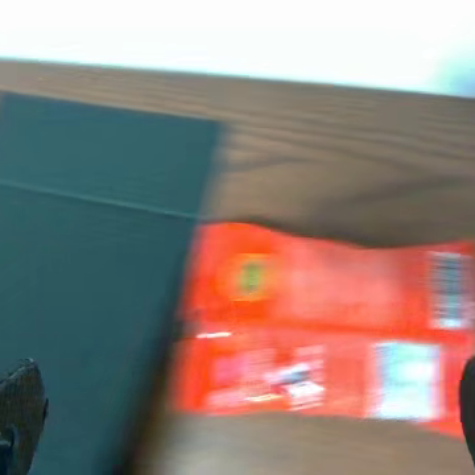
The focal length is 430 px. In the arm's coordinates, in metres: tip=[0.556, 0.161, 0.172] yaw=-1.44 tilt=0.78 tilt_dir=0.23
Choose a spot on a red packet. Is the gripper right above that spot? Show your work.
Red packet: pixel (334, 330)
Spot straight below the gripper: (271, 391)
Error right in the picture ≈ 0.034 m
Error up in the picture ≈ 0.032 m
Picture right, in the arm's axes = (cos(yaw), sin(yaw)) = (cos(-1.44), sin(-1.44)) = (0.130, -0.991)
Picture up, in the arm's axes = (-sin(yaw), cos(yaw)) = (0.991, 0.130)
Move = error right × picture right + error up × picture up = 0.034 × (0.130, -0.991) + 0.032 × (0.991, 0.130) = (0.036, -0.030) m
New position = tip + move = (0.556, 0.161) + (0.036, -0.030) = (0.592, 0.131) m
Distance to move = √(0.036² + (-0.030)²) = 0.047 m
Lined up (within 0.02 m)? 0.047 ≥ 0.02, so no
